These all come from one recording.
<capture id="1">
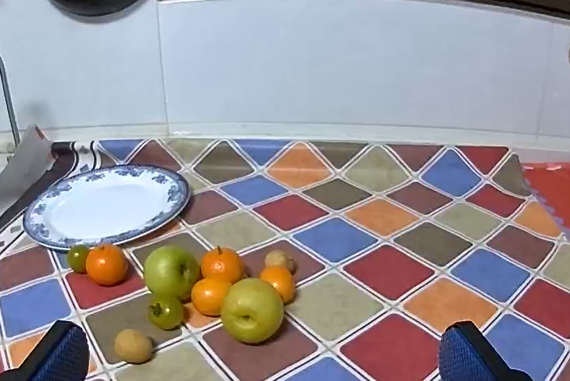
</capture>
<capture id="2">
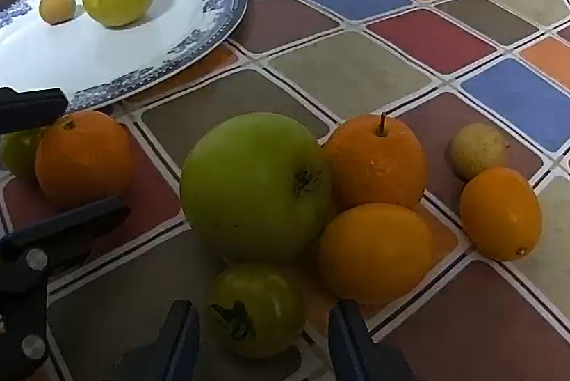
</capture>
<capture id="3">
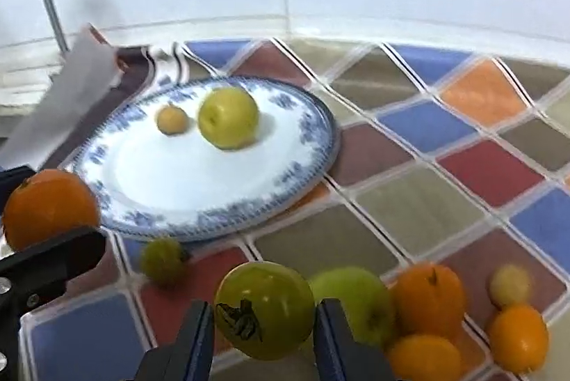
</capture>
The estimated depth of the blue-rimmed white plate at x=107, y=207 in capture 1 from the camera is 0.53 meters.
